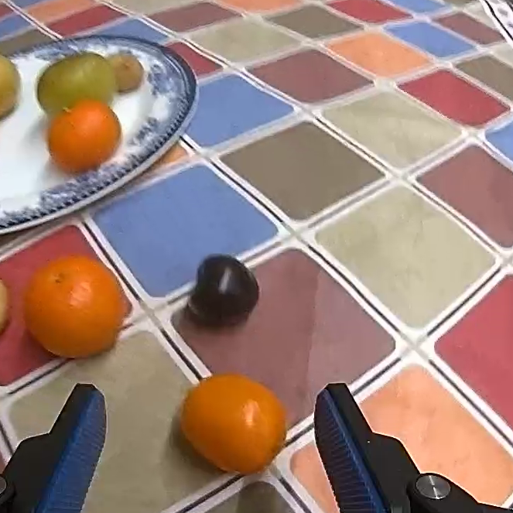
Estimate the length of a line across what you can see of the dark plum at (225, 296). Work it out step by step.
True size ≈ 2.5 cm
Opposite edges: (194, 284), (255, 309)
Apparent size = √((255 - 194)² + (309 - 284)²) = 66 px
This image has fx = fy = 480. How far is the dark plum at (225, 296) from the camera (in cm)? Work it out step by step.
Distance = focal length × true size / apparent size = 480 × 2.5 / 66 = 18.2 cm
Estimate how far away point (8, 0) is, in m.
0.497
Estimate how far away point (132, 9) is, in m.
0.418
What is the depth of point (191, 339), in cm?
18.7
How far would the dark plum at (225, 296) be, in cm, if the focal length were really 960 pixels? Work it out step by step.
Distance = focal length × true size / apparent size = 960 × 2.5 / 66 = 36.4 cm
